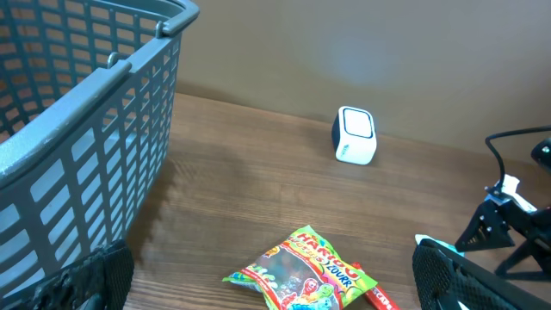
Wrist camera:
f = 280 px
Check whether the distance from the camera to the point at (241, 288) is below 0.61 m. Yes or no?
Yes
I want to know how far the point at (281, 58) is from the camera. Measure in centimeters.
About 68.8 cm
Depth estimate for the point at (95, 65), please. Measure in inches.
About 17.9 in
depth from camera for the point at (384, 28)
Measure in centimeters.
About 63.8 cm
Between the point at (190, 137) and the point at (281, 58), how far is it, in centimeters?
About 29.1 cm
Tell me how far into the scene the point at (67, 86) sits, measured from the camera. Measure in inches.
About 18.7 in
